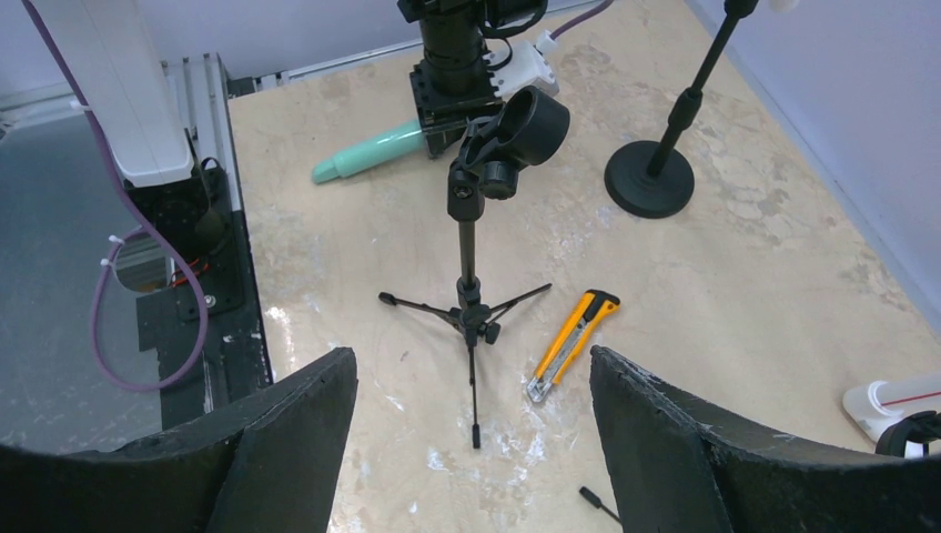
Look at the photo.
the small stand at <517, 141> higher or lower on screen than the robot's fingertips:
Higher.
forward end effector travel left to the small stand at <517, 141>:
3.8 in.
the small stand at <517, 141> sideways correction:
Right 0.7 in.
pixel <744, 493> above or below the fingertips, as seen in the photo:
Below.
